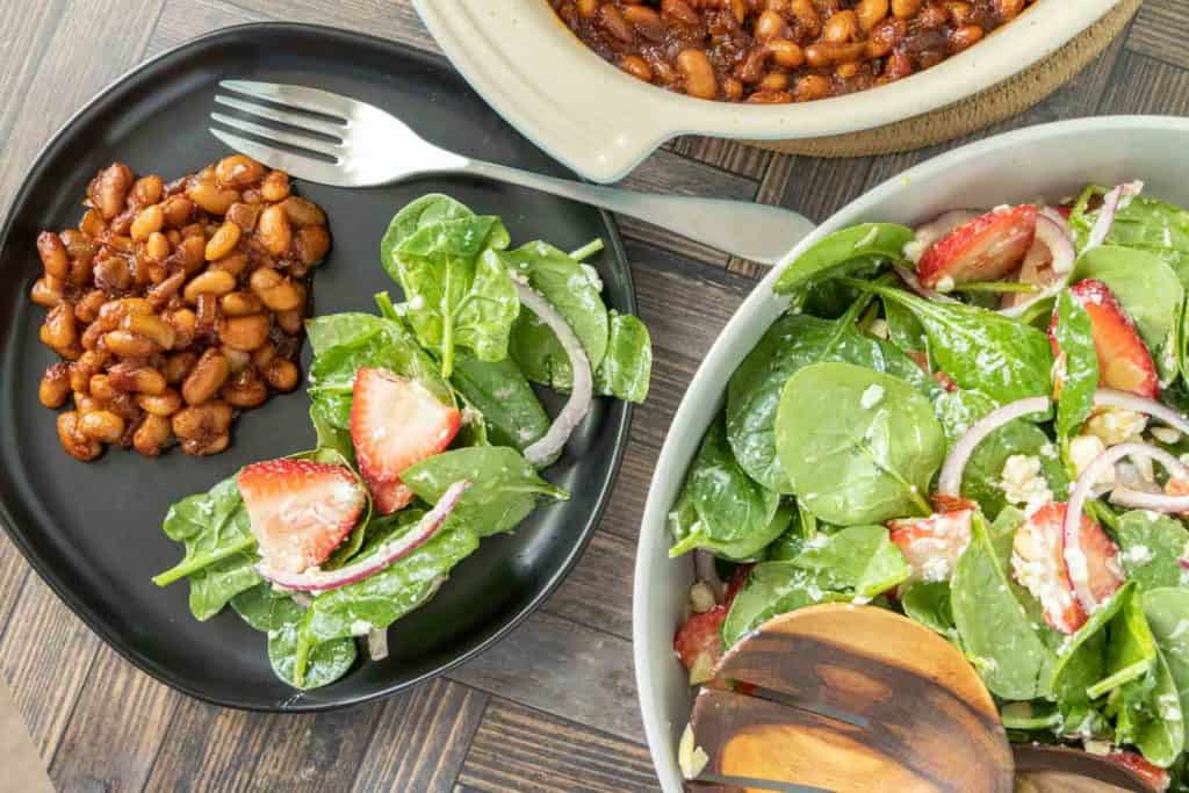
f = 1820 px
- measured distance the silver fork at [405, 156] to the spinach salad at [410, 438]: 3.7 inches
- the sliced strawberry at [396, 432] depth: 22.9 inches
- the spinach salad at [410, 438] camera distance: 22.9 inches
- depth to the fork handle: 23.3 inches
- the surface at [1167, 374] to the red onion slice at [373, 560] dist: 9.8 inches
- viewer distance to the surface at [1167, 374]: 19.9 inches
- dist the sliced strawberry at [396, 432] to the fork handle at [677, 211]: 4.6 inches
